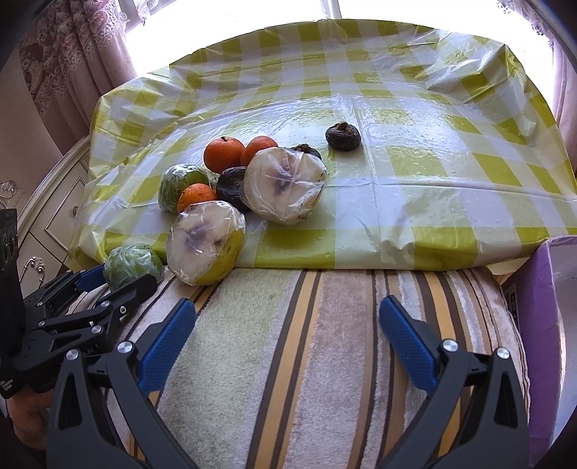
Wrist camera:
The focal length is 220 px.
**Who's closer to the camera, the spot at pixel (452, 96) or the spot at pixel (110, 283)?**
The spot at pixel (110, 283).

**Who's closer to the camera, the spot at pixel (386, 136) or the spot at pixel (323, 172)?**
The spot at pixel (323, 172).

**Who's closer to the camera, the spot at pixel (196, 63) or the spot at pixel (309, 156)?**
The spot at pixel (309, 156).

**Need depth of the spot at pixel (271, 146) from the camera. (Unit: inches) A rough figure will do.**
7 in.

